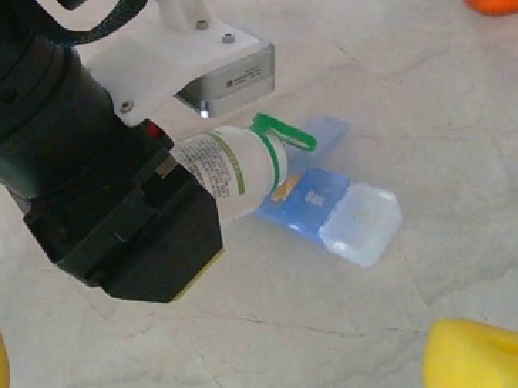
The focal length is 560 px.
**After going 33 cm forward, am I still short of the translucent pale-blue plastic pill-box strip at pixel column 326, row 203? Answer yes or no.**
No

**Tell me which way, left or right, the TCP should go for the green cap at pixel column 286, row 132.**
right

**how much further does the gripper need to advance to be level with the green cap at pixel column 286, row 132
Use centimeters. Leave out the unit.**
22.0

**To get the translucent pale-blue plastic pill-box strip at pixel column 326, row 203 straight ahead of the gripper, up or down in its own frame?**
down

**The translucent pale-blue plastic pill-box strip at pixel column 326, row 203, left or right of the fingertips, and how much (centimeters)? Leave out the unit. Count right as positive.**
6.5

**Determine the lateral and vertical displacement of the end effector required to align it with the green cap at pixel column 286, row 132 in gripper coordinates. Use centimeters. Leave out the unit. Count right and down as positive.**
(4.4, 6.4)

